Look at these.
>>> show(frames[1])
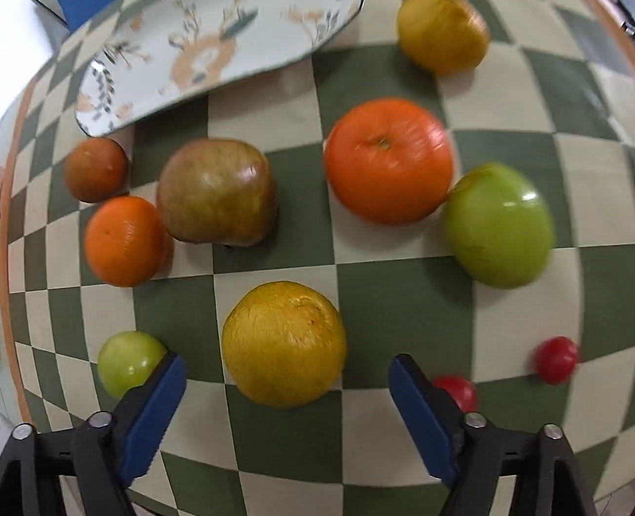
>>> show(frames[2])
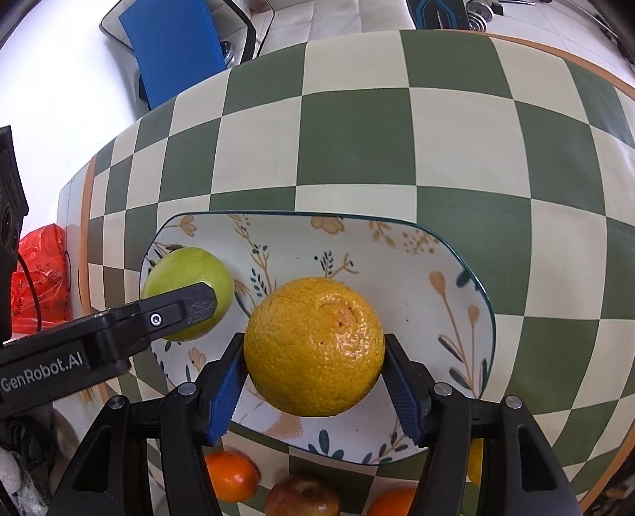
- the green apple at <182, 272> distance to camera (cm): 12.1
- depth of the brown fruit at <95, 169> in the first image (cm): 17.1
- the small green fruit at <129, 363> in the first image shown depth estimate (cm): 15.6
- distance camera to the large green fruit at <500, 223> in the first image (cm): 10.1
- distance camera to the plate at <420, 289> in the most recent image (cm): 13.4
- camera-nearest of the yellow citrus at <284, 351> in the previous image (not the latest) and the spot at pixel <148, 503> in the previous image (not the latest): yellow citrus at <284, 351> in the previous image (not the latest)
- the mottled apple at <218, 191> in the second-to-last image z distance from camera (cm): 12.4
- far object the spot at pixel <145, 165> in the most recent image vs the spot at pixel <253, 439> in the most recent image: spot at pixel <145, 165> in the most recent image
